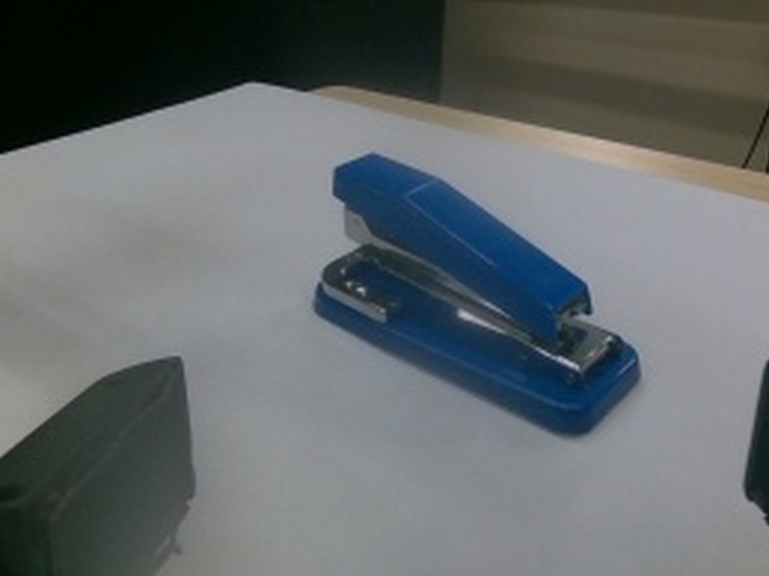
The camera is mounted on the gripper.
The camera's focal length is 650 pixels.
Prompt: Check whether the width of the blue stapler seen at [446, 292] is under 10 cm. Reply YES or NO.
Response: YES

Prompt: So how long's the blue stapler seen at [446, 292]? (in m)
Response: That's around 0.129 m.

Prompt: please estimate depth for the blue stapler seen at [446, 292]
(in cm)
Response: It's roughly 24.5 cm from the lens.

